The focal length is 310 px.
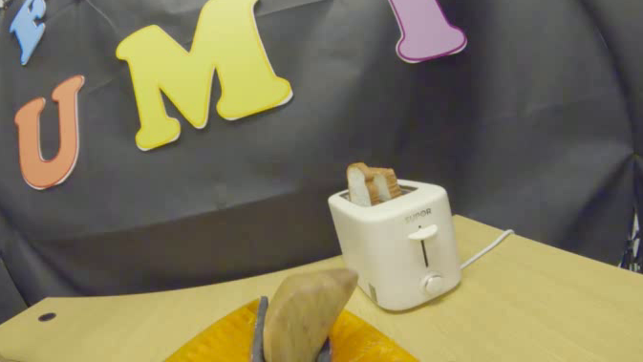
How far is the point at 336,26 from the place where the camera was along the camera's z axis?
0.517 metres

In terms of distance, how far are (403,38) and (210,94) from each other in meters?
0.381

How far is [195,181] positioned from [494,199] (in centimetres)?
60.2

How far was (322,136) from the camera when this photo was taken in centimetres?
54.8

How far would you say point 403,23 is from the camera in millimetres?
506

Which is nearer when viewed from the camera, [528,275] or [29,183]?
[528,275]

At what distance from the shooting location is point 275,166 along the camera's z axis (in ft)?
1.836

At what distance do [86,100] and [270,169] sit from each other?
507 mm

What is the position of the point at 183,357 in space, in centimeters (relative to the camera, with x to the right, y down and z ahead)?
(-4.3, 6.6, 8.0)

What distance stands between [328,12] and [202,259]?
1.996 feet

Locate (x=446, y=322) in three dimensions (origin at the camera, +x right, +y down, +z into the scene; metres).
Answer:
(0.149, 0.181, 0.306)

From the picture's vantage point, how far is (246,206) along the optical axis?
0.571m

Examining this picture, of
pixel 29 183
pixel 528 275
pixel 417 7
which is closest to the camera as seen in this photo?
pixel 528 275

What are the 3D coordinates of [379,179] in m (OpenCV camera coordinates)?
(0.082, -0.004, 0.435)

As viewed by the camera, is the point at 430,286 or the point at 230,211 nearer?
the point at 430,286

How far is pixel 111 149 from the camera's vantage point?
0.579m

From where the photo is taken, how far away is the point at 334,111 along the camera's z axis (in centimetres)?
54.0

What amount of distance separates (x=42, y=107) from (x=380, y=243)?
36.27 inches

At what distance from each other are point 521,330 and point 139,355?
0.497 meters

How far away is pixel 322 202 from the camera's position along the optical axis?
57.1 cm

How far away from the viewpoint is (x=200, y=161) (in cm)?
56.7

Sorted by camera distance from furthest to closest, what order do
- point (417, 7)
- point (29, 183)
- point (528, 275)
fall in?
point (29, 183)
point (417, 7)
point (528, 275)
